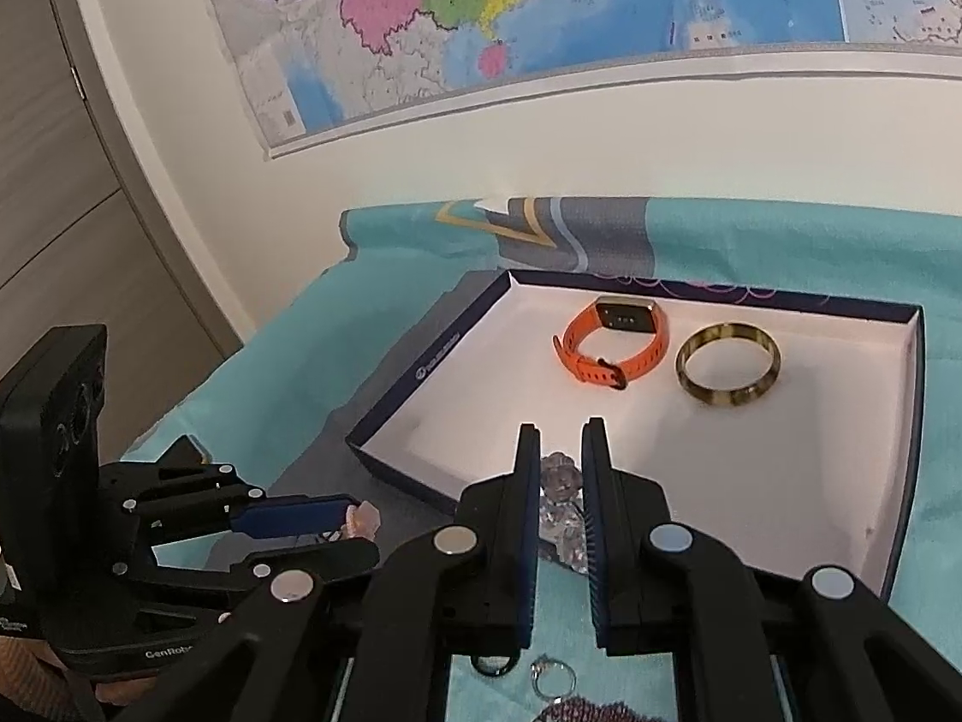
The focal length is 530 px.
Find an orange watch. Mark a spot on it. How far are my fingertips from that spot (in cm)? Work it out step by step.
Where the fingertips would meet: at (561, 454), depth ≈ 12.9 cm
Orange watch: at (618, 314), depth ≈ 34.3 cm
Ahead = object depth − fingertip depth = 34.3 − 12.9 = 21.4 cm
Right of the fingertips ≈ 3.9 cm
Down from the fingertips ≈ -3.3 cm
Straight-line distance = √(ahead² + right² + down²) = √(21.4² + 3.9² + (-3.3)²) = 22.0 cm
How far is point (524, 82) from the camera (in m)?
0.405
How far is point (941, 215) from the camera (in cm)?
27.7
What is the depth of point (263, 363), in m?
0.470
